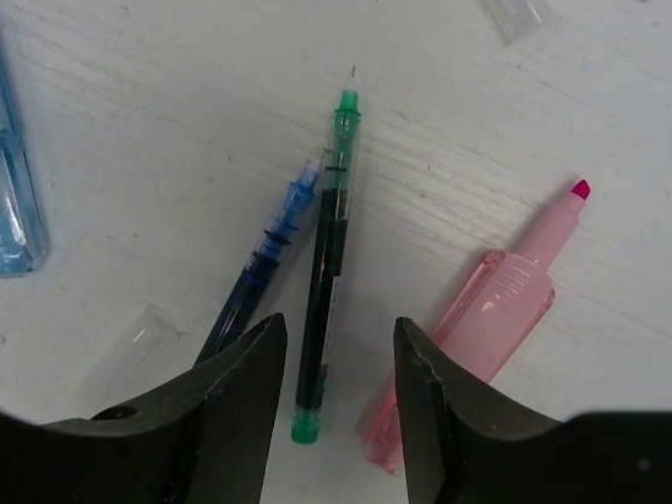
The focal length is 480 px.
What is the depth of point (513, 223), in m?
0.160
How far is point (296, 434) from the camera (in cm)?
16.3
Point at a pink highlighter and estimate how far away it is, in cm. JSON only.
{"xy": [507, 295], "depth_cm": 15.2}
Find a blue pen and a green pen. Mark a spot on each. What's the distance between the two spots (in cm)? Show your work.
Blue pen: at (258, 270), depth ≈ 15.3 cm
Green pen: at (340, 160), depth ≈ 14.8 cm
Offset across the image ≈ 4.3 cm
Depth offset = 15.3 - 14.8 = 0.5 cm
Total distance = sqrt(offset across the image^2 + depth offset^2) = sqrt(4.3^2 + 0.5^2) = 4.3 cm
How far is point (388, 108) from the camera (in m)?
0.153
